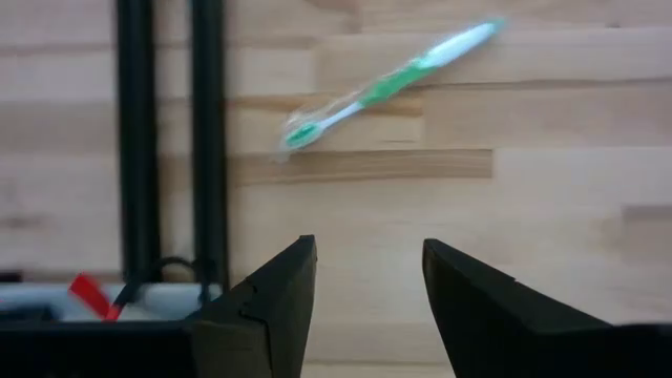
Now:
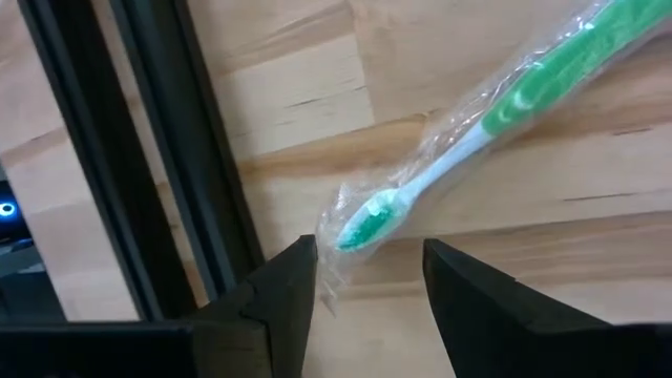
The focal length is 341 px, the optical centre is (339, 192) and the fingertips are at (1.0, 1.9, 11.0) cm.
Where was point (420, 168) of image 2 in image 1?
[328, 115]
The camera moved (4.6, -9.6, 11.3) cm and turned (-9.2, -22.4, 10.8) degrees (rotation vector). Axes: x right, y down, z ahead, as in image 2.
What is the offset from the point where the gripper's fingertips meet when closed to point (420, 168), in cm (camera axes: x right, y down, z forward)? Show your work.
Same point in image 1: (328, 115)
Lens distortion: small
Without the rotation = (328, 115) rotated by (9.2, 22.4, -10.8) degrees = (447, 38)
Disparity in y = 38 − 168 = -130 px
Pixels from centre = 38 − 192 = -154 px
Depth = (focal length × move down − pixels from centre × move ahead) ÷ disparity = (341 × (-9.6) − (-154) × 11.3) ÷ (-130) = (-3273.6 − (-1740.2)) ÷ (-130) = -1533.4 ÷ (-130) = 11.8 cm
Right of the camera = (x − centre x) × depth ÷ focal length = (420 − 339) × 11.8 ÷ 341 = 2.8 cm
Down from the camera = (y − centre y) × depth ÷ focal length = (168 − 192) × 11.8 ÷ 341 = -0.8 cm
From the fingertips = (right, down, depth) − fingertips = (2.8, -0.8, 11.8) − (1.0, 1.9, 11.0) = (1.8, -2.7, 0.8) cm
Is that point where the fingertips would close? no
